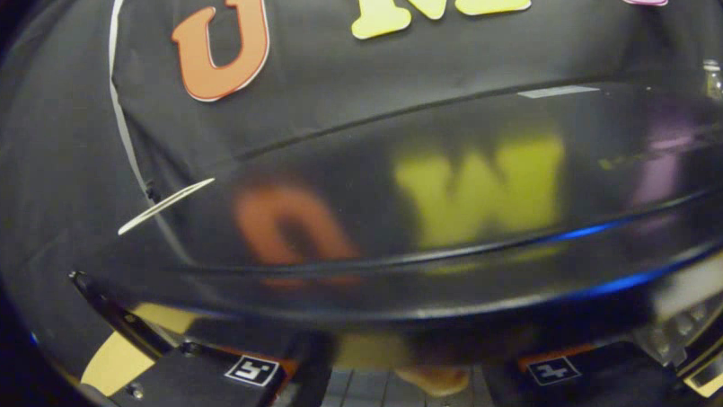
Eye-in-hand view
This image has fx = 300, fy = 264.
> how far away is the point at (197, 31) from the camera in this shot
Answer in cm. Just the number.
49.4
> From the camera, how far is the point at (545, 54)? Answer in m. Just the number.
0.369
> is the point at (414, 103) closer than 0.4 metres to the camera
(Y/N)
N
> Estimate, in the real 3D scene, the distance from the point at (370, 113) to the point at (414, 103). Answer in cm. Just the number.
8.4
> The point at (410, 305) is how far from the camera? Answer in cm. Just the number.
5.2
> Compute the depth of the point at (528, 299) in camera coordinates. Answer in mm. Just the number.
43
